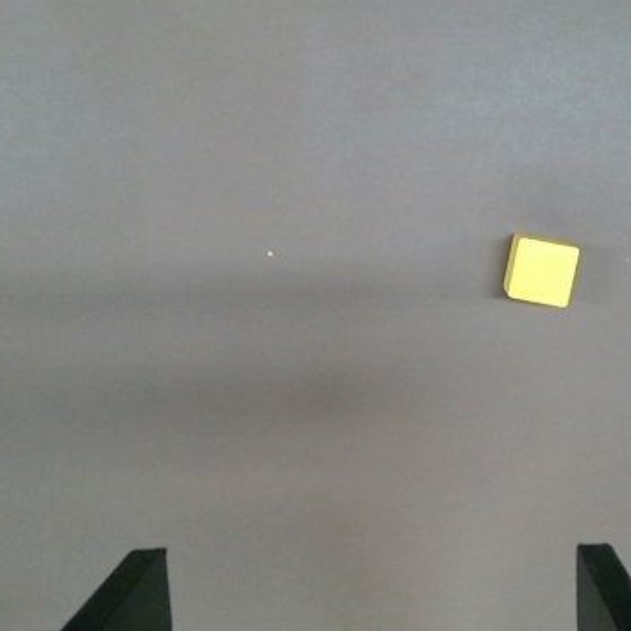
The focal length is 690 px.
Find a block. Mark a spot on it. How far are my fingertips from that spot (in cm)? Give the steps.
Where the fingertips would meet: at (373, 558), depth ≈ 16.4 cm
Block: at (540, 270), depth ≈ 56.1 cm
Forward = object depth − fingertip depth = 56.1 − 16.4 = 39.7 cm
Right of the fingertips ≈ 10.9 cm
Down from the fingertips ≈ -8.9 cm
Distance = √(forward² + right² + down²) = √(39.7² + 10.9² + (-8.9)²) = 42.1 cm
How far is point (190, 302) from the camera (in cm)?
61.8
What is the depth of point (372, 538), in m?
0.66
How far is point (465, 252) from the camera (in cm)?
60.4
